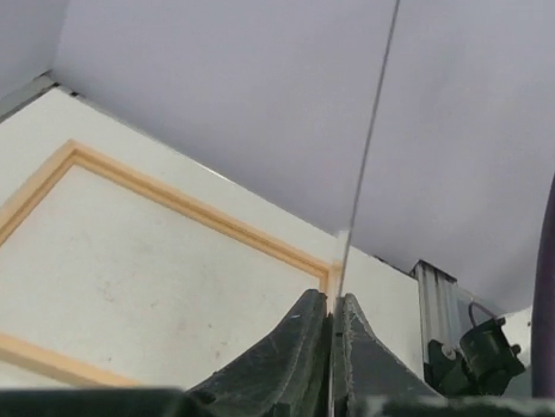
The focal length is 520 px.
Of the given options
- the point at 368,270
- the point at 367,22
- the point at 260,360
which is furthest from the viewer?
the point at 368,270

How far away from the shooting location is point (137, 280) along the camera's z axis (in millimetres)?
667

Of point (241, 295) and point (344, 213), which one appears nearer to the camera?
point (241, 295)

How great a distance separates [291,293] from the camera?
77.4cm

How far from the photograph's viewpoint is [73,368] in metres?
0.543

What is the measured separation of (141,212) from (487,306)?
2.280 feet

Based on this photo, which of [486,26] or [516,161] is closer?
[486,26]

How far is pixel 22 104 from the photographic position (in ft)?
2.701

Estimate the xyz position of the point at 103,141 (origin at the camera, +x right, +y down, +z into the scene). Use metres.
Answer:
(-0.260, -0.100, 0.835)

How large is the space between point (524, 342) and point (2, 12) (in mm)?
798

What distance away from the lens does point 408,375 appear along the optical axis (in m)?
0.081

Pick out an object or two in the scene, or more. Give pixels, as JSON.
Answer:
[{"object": "thin clear sheet", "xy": [370, 127]}]

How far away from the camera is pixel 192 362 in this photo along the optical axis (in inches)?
24.07

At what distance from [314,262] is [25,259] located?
1.335 feet

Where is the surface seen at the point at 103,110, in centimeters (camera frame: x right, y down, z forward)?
(-28.6, -16.1, 92.2)

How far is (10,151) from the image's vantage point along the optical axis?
733 millimetres

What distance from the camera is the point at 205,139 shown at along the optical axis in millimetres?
949

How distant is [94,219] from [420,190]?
546 mm
